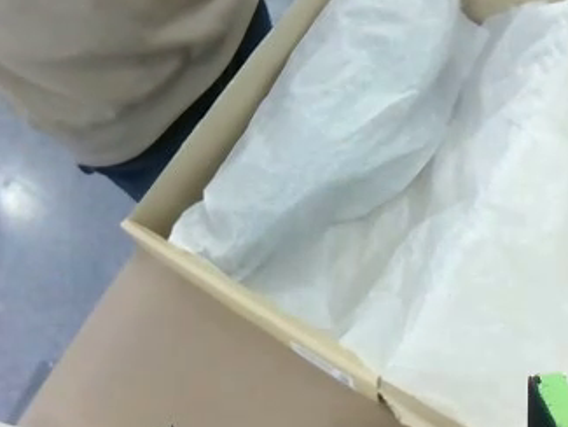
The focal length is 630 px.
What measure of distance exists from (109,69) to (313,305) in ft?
1.05

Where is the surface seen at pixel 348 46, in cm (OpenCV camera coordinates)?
(4.8, -12.4, 45.9)

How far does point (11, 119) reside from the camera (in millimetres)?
1956

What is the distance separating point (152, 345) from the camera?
1.746 feet

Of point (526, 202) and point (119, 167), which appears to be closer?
point (526, 202)

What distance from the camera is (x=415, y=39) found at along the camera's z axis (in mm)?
450

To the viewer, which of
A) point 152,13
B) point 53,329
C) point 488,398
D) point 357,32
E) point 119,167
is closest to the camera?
point 488,398

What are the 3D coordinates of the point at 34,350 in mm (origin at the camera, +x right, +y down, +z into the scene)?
(-691, 377, 1636)

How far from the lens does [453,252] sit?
38.1cm

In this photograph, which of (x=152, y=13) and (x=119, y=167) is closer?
(x=152, y=13)

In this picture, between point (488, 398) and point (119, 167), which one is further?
point (119, 167)

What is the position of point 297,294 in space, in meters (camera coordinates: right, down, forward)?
(0.011, 0.067, 0.520)

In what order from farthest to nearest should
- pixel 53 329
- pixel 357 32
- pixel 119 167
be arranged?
pixel 53 329, pixel 119 167, pixel 357 32

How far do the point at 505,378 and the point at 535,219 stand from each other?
0.11 m

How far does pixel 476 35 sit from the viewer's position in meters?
0.51

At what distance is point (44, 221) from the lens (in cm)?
178.0

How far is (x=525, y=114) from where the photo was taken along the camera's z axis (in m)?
0.41

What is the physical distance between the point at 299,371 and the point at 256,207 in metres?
0.15

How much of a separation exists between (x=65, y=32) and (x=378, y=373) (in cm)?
41.6

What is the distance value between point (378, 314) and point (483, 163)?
0.12m

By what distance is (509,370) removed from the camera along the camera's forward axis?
382 millimetres

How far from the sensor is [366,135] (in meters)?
0.44

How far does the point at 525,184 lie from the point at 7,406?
1.61m
